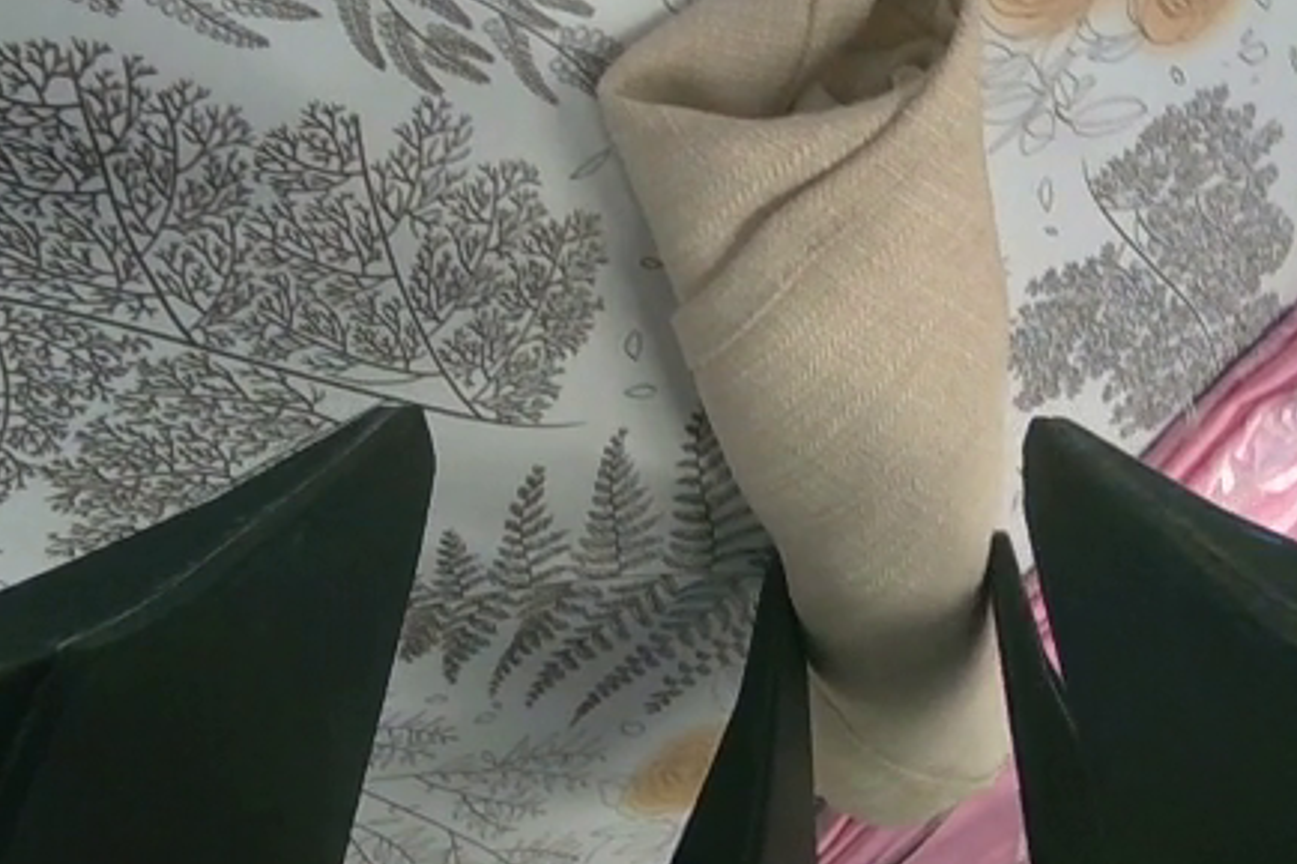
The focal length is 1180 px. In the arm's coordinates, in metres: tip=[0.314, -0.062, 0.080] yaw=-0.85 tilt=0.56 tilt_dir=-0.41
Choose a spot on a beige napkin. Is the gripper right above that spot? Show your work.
Beige napkin: at (793, 121)
Going straight down, the gripper lands at: (539, 206)
Error right in the image: about 0.033 m
Error up in the image: about 0.019 m
Image right, in the arm's axes = (cos(yaw), sin(yaw)) = (cos(-0.85), sin(-0.85)) = (0.660, -0.751)
Image up, in the arm's axes = (-sin(yaw), cos(yaw)) = (0.751, 0.660)
Move = error right * image right + error up * image up = 0.033 * (0.660, -0.751) + 0.019 * (0.751, 0.660) = (0.036, -0.012) m
New position = tip + move = (0.314, -0.062) + (0.036, -0.012) = (0.350, -0.074) m
Length of the move = sqrt(0.036^2 + (-0.012)^2) = 0.038 m
Lined up (within 0.02 m)? 0.038 >= 0.02, so no
